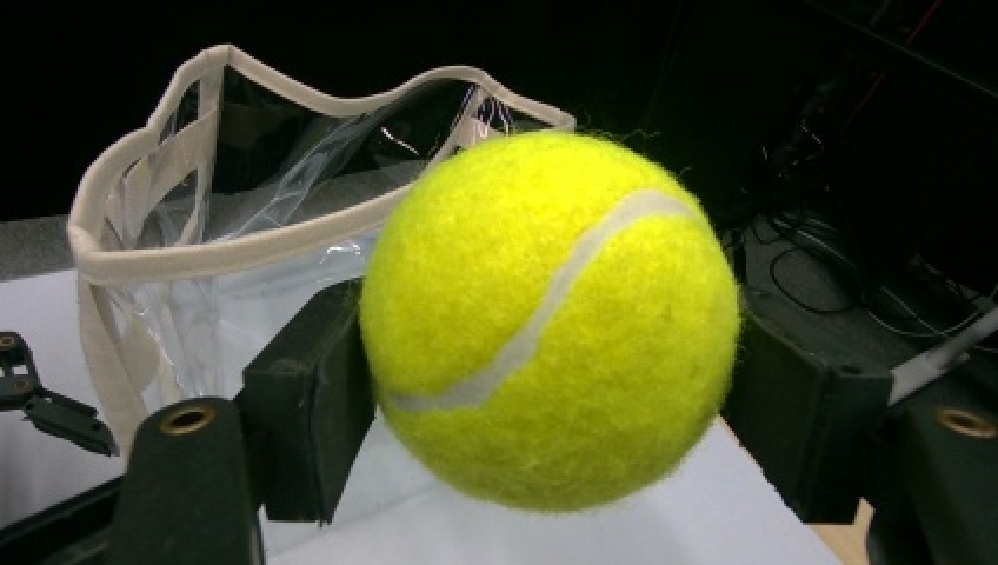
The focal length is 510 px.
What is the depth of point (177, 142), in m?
0.261
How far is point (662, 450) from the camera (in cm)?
7.4
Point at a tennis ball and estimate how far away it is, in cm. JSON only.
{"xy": [551, 323], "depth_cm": 6.6}
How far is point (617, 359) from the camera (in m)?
0.067
